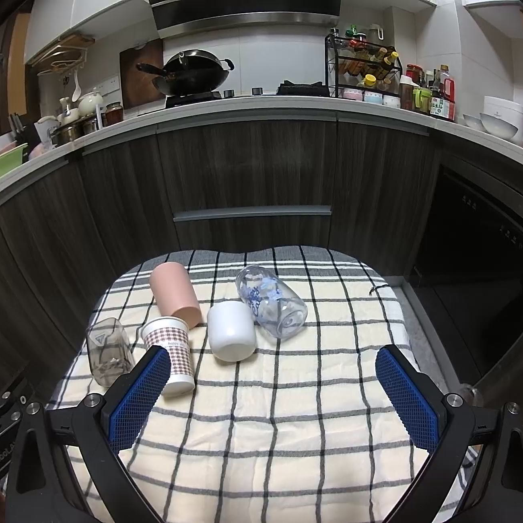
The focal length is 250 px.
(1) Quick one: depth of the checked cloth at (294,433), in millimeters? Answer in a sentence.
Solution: The checked cloth at (294,433) appears at a camera distance of 254 mm.
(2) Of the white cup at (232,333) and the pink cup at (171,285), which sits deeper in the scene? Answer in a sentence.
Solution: Of the pair the white cup at (232,333) and the pink cup at (171,285), the one farther out is the pink cup.
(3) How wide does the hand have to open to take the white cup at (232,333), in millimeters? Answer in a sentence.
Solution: The physical width of the white cup at (232,333) comes out to 63 mm.
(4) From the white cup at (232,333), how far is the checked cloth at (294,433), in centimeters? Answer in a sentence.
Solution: The white cup at (232,333) and the checked cloth at (294,433) sit about 15.0 cm from each other.
